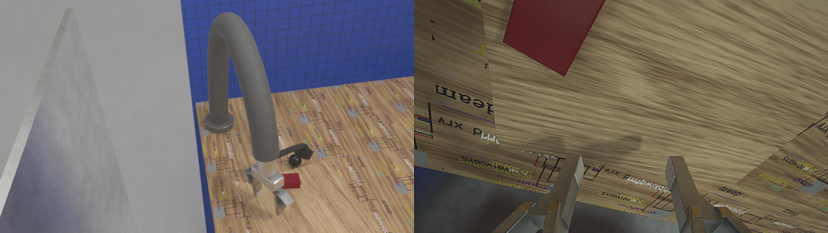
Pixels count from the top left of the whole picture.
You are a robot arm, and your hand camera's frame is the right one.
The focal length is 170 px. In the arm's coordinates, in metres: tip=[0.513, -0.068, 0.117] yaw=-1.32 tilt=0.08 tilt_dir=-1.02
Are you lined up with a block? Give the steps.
Block: pixel (551, 30)
Where the gripper would land: (622, 135)
Error right in the picture ~ -0.035 m
Error up in the picture ~ 0.092 m
Picture right, in the arm's axes = (cos(yaw), sin(yaw)) = (cos(-1.32), sin(-1.32)) = (0.248, -0.969)
Picture up, in the arm's axes = (-sin(yaw), cos(yaw)) = (0.969, 0.248)
Move = error right * picture right + error up * picture up = -0.035 * (0.248, -0.969) + 0.092 * (0.969, 0.248) = (0.080, 0.057) m
Target = tip + move = (0.513, -0.068) + (0.080, 0.057) = (0.593, -0.011) m
Distance to move = sqrt(0.080**2 + 0.057**2) = 0.098 m
Lined up (within 0.02 m)? 0.098 >= 0.02, so no
